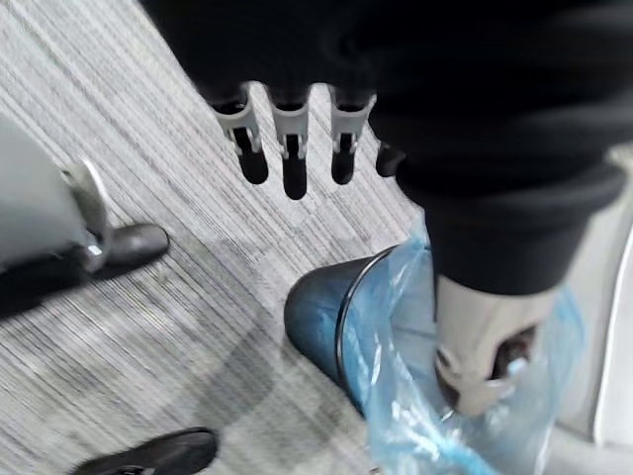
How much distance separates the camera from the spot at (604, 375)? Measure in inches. 15.7 in
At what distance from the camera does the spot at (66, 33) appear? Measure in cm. 43.0 cm
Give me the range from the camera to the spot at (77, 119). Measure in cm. 42.6 cm
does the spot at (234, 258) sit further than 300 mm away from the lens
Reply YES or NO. YES
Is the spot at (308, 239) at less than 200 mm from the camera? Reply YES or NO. NO
